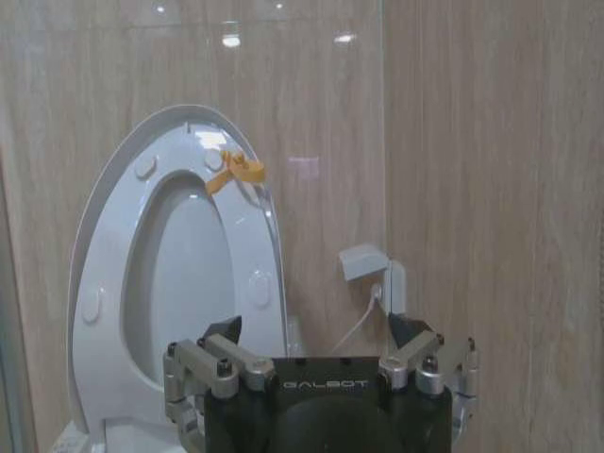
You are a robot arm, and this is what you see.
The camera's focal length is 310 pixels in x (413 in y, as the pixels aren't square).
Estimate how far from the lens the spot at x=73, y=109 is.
That's 82.9 cm.
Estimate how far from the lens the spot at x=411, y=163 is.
That's 69.8 cm.
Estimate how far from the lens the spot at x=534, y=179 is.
That's 35.2 cm.
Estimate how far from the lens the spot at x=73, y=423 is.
That's 60.6 cm.
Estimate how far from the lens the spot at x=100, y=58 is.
That's 81.9 cm.
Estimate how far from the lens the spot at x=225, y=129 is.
That's 60.6 cm.
